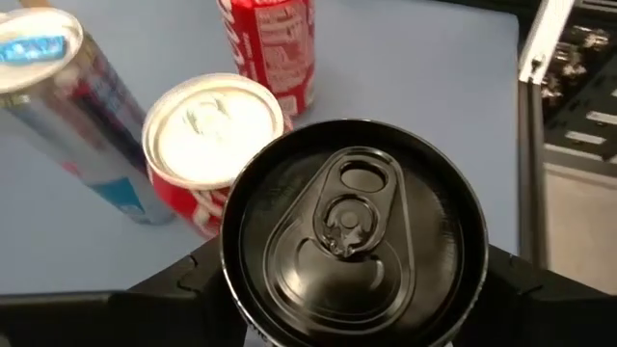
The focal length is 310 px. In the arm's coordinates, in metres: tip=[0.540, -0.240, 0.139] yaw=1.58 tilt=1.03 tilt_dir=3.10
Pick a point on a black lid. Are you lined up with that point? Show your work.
Black lid: at (352, 231)
Spot straight below the gripper: (339, 230)
Gap right in the picture: about -0.003 m
Gap up in the picture: about -0.020 m
Picture right, in the arm's axes = (cos(yaw), sin(yaw)) = (cos(1.58), sin(1.58)) = (-0.009, 1.000)
Picture up, in the arm's axes = (-sin(yaw), cos(yaw)) = (-1.000, -0.009)
Move = gap right * picture right + gap up * picture up = -0.003 * (-0.009, 1.000) + (-0.020) * (-1.000, -0.009) = (0.020, -0.003) m
Goal = tip + move = (0.540, -0.240) + (0.020, -0.003) = (0.560, -0.243) m
Distance to move = sqrt(0.020^2 + (-0.003)^2) = 0.02022 m
Lined up (within 0.02 m)? 0.02022 >= 0.02, so no
